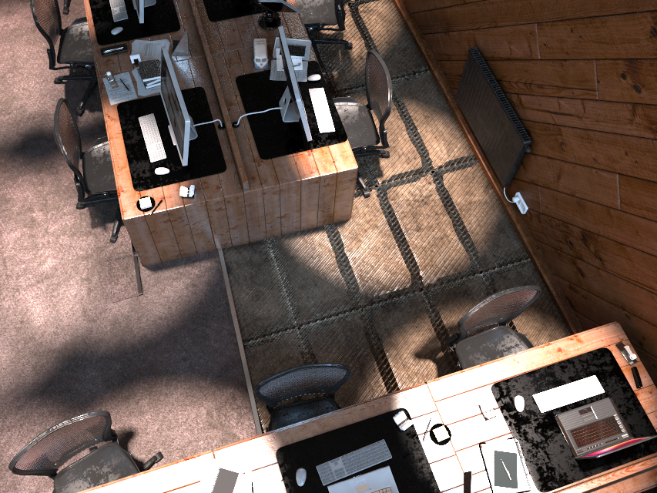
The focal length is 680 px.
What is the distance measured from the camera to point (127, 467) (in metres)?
4.20

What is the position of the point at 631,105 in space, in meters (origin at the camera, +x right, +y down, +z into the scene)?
(1.77, -0.82, 4.03)

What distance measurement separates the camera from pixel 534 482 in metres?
4.02

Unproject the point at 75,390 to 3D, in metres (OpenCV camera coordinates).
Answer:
(-1.83, 1.04, 4.90)

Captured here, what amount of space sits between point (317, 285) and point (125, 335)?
4.97 feet

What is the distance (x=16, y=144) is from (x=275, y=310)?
2.78m

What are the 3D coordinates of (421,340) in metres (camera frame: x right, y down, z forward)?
(0.71, 0.71, 5.22)

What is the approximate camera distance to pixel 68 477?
4.18 meters

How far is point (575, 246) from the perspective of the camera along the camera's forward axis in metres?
5.01

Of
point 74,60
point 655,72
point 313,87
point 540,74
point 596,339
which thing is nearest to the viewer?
point 655,72

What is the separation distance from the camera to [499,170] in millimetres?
5647

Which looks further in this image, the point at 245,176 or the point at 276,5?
the point at 276,5

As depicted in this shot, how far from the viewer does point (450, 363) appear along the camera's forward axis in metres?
5.13

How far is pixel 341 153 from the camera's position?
16.8 feet

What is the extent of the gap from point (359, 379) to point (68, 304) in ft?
7.54

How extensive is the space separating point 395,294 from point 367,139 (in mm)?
1273

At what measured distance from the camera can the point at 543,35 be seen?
15.4 ft

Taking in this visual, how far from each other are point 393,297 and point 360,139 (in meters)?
1.30

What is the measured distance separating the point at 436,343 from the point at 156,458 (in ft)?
7.20

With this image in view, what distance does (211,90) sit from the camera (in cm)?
535

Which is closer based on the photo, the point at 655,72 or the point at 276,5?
the point at 655,72

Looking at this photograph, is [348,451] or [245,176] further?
[245,176]

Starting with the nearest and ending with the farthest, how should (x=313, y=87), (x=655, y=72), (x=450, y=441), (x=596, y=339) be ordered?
(x=655, y=72) → (x=450, y=441) → (x=596, y=339) → (x=313, y=87)
